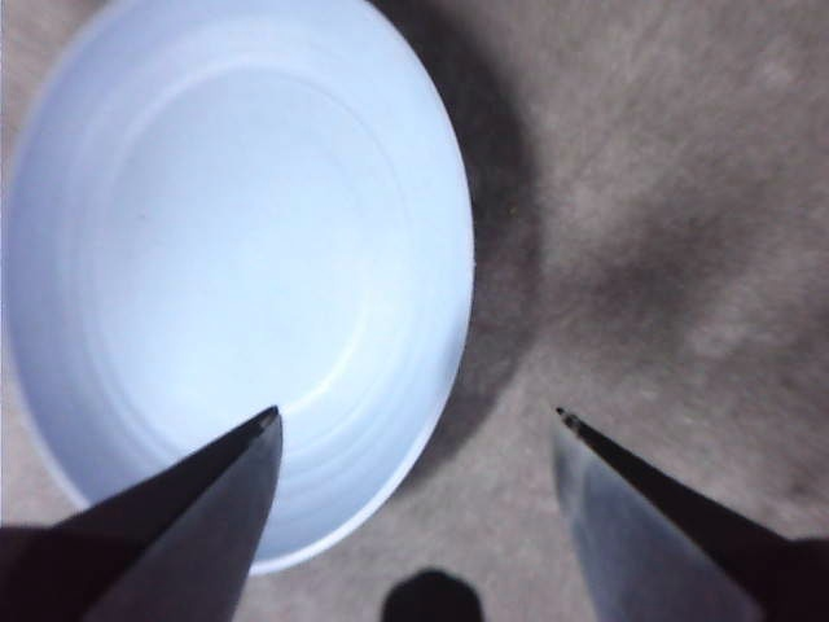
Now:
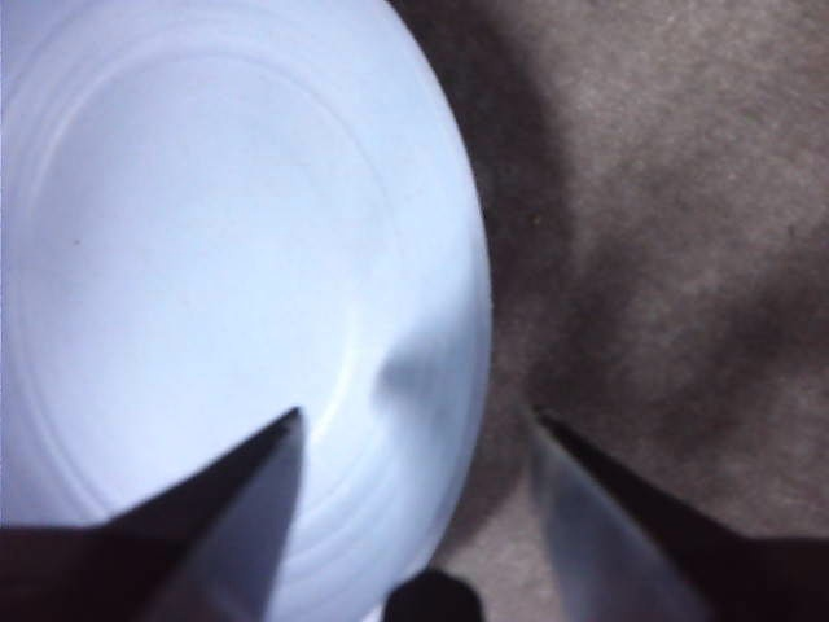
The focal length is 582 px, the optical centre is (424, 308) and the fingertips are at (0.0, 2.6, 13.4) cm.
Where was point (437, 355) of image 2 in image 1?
[431, 322]
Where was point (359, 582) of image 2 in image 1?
[347, 498]
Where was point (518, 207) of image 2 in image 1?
[499, 200]
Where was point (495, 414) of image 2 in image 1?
[475, 356]
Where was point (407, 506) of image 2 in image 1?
[394, 436]
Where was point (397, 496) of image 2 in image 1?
[385, 432]
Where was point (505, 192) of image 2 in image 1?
[490, 188]
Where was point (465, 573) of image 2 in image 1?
[444, 481]
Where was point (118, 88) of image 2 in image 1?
[185, 97]
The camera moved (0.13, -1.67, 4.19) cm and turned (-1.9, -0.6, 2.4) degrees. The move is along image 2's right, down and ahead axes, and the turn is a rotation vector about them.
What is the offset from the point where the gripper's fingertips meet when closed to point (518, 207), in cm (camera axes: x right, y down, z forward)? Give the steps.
Match in image 1: (499, 200)
Lens distortion: small
Corrected for the turn = (499, 200) rotated by (1.9, 0.6, -2.4) degrees = (501, 177)
Parallax in y = 177 - 207 = -30 px
Pixels from centre = 177 - 308 = -131 px
Depth = (focal length * move down - pixels from centre * move ahead) / parallax = (582 * (-1.67) - (-131) * 4.19) / (-30) = (-971.94 - (-548.89)) / (-30) = -423.05 / (-30) = 14.1 cm
Right of the camera = (x - centre x) * depth / focal length = (518 - 424) * 14.1 / 582 = 2.3 cm
Down from the camera = (y - centre y) * depth / focal length = (207 - 308) * 14.1 / 582 = -2.4 cm
From the fingertips = (right, down, depth) - fingertips = (2.3, -2.4, 14.1) - (0.0, 2.6, 13.4) = (2.3, -5.0, 0.7) cm
Would the fingertips close on that exact spot? no
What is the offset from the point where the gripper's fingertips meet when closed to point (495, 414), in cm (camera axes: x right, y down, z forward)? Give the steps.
Match in image 1: (475, 356)
Lens distortion: small
Corrected for the turn = (475, 356) rotated by (1.9, 0.6, -2.4) degrees = (483, 334)
Parallax in y = 334 - 414 = -80 px
Pixels from centre = 334 - 308 = 26 px
Depth = (focal length * move down - pixels from centre * move ahead) / parallax = (582 * (-1.67) - 26 * 4.19) / (-80) = (-971.94 - 108.94) / (-80) = -1080.88 / (-80) = 13.5 cm
Right of the camera = (x - centre x) * depth / focal length = (495 - 424) * 13.5 / 582 = 1.6 cm
Down from the camera = (y - centre y) * depth / focal length = (414 - 308) * 13.5 / 582 = 2.5 cm
From the fingertips = (right, down, depth) - fingertips = (1.6, 2.5, 13.5) - (0.0, 2.6, 13.4) = (1.6, -0.1, 0.1) cm
Would the fingertips close on that exact spot? yes
